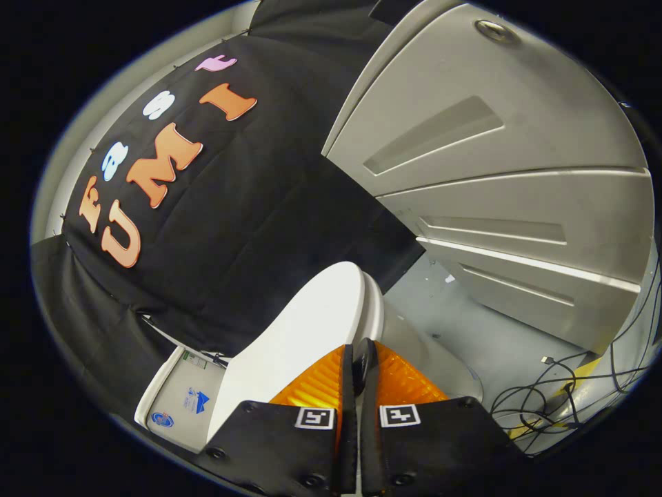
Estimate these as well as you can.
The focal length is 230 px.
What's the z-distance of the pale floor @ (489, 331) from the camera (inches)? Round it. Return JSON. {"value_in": 15}
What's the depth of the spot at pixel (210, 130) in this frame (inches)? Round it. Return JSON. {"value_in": 31}
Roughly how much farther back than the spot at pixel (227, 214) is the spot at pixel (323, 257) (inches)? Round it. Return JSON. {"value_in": 8}
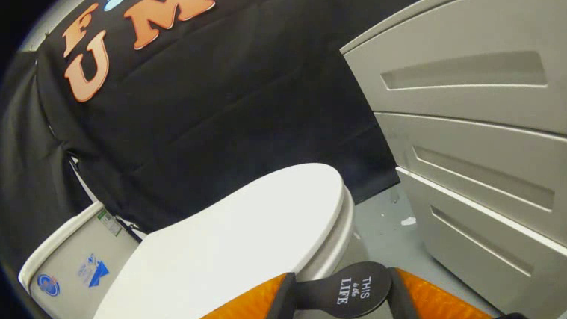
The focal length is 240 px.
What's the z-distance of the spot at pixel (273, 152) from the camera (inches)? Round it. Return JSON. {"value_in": 45}
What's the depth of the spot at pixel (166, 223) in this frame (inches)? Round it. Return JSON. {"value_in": 52}
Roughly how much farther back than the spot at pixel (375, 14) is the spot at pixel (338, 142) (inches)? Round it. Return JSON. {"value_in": 13}
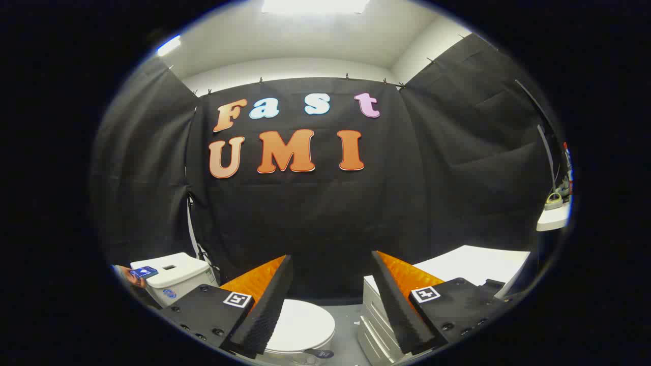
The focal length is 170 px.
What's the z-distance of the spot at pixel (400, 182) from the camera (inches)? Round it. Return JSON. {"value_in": 44}
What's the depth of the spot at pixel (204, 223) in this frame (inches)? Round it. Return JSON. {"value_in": 43}
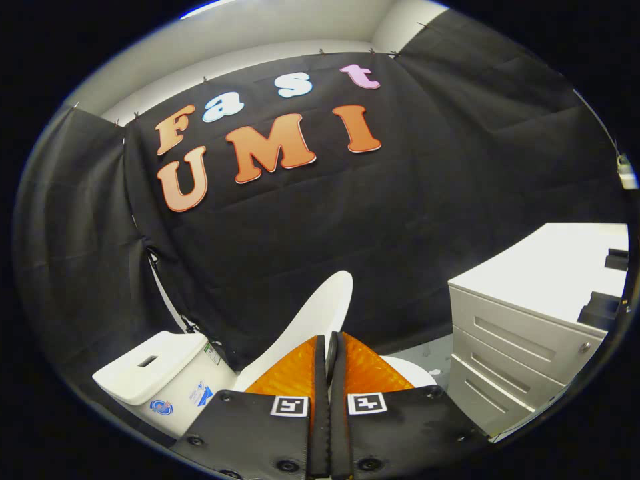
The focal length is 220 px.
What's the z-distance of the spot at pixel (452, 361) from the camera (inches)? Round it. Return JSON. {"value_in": 19}
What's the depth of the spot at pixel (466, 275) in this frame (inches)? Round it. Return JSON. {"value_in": 17}
